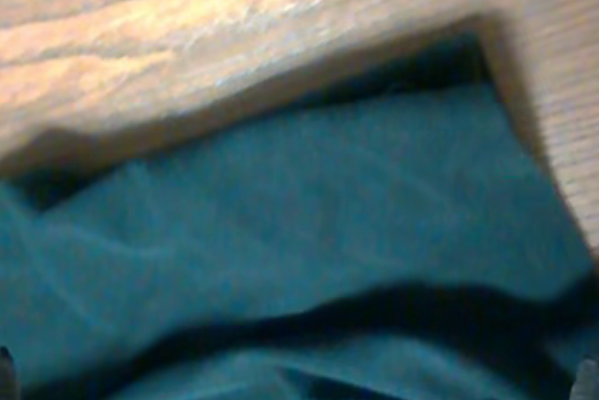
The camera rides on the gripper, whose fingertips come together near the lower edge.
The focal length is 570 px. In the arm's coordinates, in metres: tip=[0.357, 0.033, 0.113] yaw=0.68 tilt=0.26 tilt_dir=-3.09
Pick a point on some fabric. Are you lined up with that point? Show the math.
Fabric: pixel (296, 312)
Going straight down, the gripper lands at: (360, 206)
Gap right in the picture ≈ -0.025 m
Gap up in the picture ≈ -0.050 m
Picture right, in the arm's axes = (cos(yaw), sin(yaw)) = (cos(0.68), sin(0.68)) = (0.778, 0.629)
Picture up, in the arm's axes = (-sin(yaw), cos(yaw)) = (-0.629, 0.778)
Move = gap right × picture right + gap up × picture up = -0.025 × (0.778, 0.629) + (-0.050) × (-0.629, 0.778) = (0.012, -0.055) m
New position = tip + move = (0.357, 0.033) + (0.012, -0.055) = (0.369, -0.022) m
Distance to move = √(0.012² + (-0.055)²) = 0.056 m
Lined up (within 0.02 m)? 0.056 ≥ 0.02, so no
